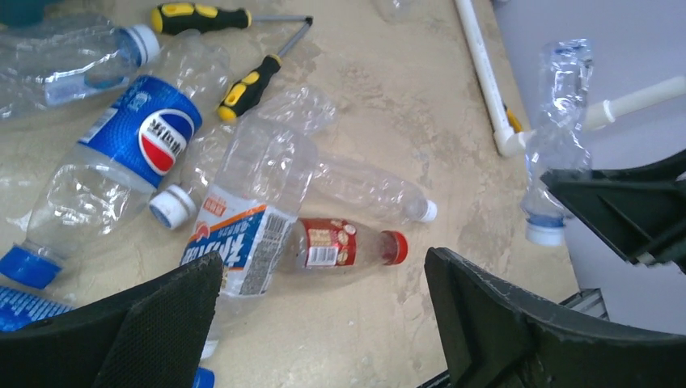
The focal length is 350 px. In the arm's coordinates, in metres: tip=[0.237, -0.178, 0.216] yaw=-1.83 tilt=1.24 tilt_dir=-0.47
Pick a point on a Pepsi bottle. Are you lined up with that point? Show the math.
Pepsi bottle: pixel (137, 145)
Where the gripper would land if it went straight down: (240, 280)
Offset right in the image ~ -0.083 m
Offset up in the image ~ 0.093 m
Image right, in the arm's axes = (cos(yaw), sin(yaw)) = (cos(-1.83), sin(-1.83)) = (-0.256, -0.967)
Image up, in the arm's axes = (-sin(yaw), cos(yaw)) = (0.967, -0.256)
Move = offset right * image right + offset up * image up = -0.083 * (-0.256, -0.967) + 0.093 * (0.967, -0.256) = (0.111, 0.056) m
Target = tip + move = (0.237, -0.178) + (0.111, 0.056) = (0.348, -0.122) m
Distance to move = sqrt(0.111**2 + 0.056**2) = 0.124 m
Lined up (within 0.02 m)? 0.124 >= 0.02, so no
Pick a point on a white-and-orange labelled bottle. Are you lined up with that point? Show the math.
White-and-orange labelled bottle: pixel (243, 242)
Where the gripper would land if it went straight down: (240, 280)
Offset right in the image ~ -0.003 m
Offset up in the image ~ 0.026 m
Image right, in the arm's axes = (cos(yaw), sin(yaw)) = (cos(-1.83), sin(-1.83)) = (-0.256, -0.967)
Image up, in the arm's axes = (-sin(yaw), cos(yaw)) = (0.967, -0.256)
Move = offset right * image right + offset up * image up = -0.003 * (-0.256, -0.967) + 0.026 * (0.967, -0.256) = (0.026, -0.004) m
Target = tip + move = (0.237, -0.178) + (0.026, -0.004) = (0.263, -0.182) m
Distance to move = sqrt(0.026**2 + (-0.004)**2) = 0.026 m
Lined up (within 0.02 m)? 0.026 >= 0.02, so no
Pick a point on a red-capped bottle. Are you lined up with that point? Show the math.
Red-capped bottle: pixel (340, 246)
Where the gripper would land if it went straight down: (240, 280)
Offset right in the image ~ 0.096 m
Offset up in the image ~ 0.040 m
Image right, in the arm's axes = (cos(yaw), sin(yaw)) = (cos(-1.83), sin(-1.83)) = (-0.256, -0.967)
Image up, in the arm's axes = (-sin(yaw), cos(yaw)) = (0.967, -0.256)
Move = offset right * image right + offset up * image up = 0.096 * (-0.256, -0.967) + 0.040 * (0.967, -0.256) = (0.014, -0.103) m
Target = tip + move = (0.237, -0.178) + (0.014, -0.103) = (0.251, -0.281) m
Distance to move = sqrt(0.014**2 + (-0.103)**2) = 0.104 m
Lined up (within 0.02 m)? 0.104 >= 0.02, so no
